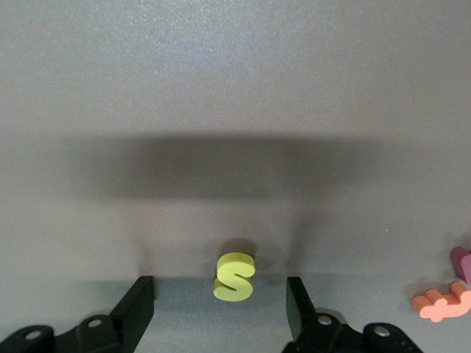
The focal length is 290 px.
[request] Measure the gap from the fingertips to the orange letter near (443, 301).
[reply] 12cm
